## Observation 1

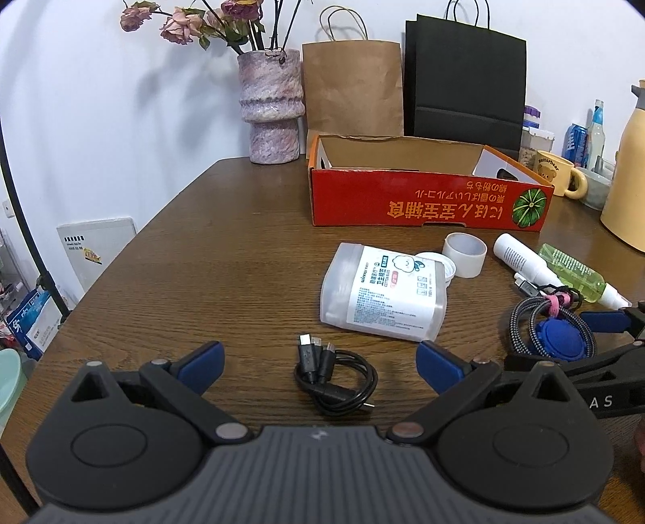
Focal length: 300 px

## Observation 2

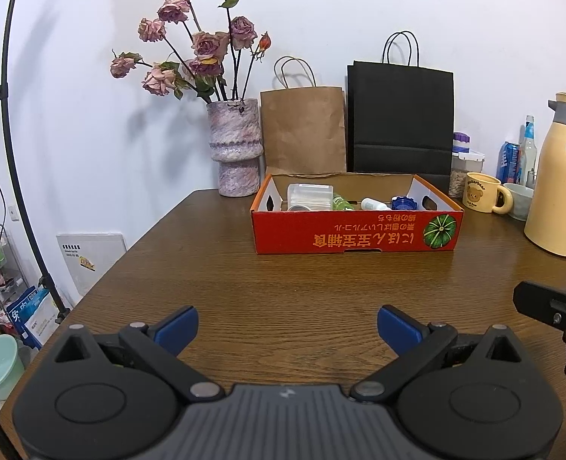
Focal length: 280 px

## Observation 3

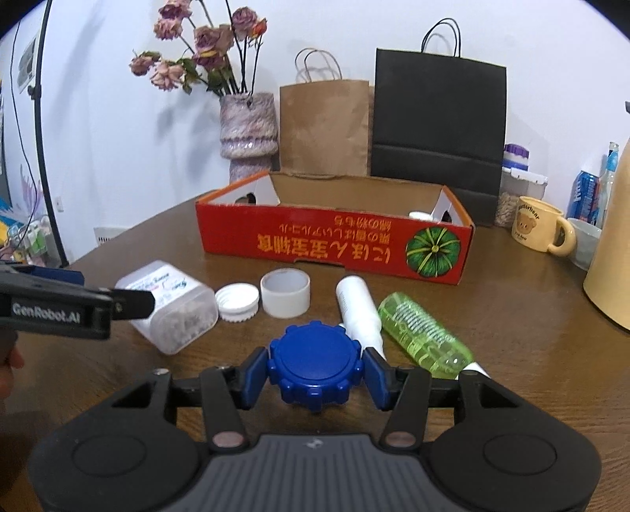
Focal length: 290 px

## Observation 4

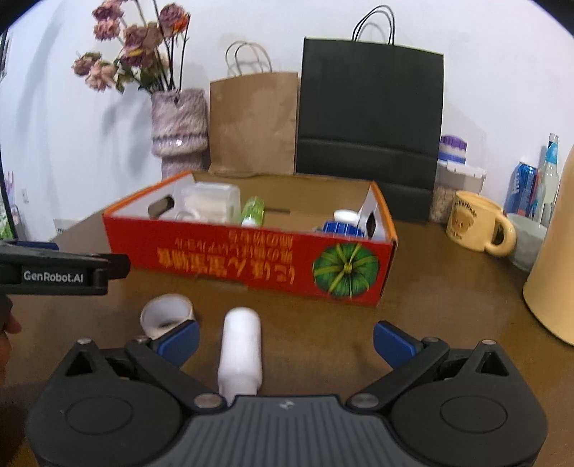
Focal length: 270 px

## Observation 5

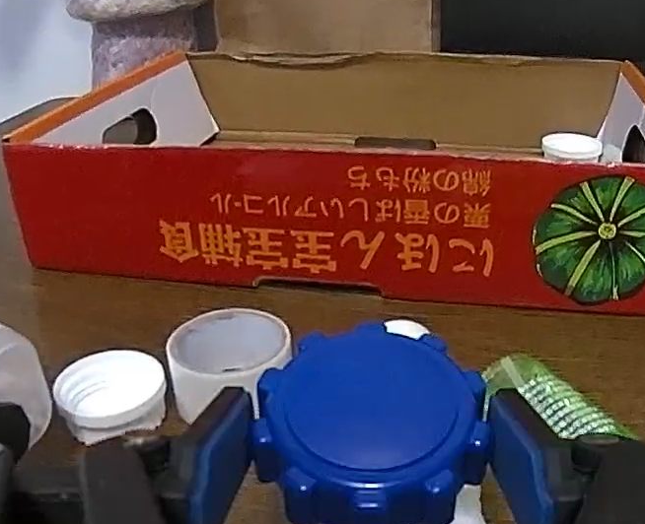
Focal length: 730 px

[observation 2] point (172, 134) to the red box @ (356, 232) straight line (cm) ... 63.3
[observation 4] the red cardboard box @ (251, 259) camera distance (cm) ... 24.9
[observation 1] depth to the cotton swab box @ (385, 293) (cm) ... 18.9
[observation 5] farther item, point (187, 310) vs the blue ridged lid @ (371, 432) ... point (187, 310)
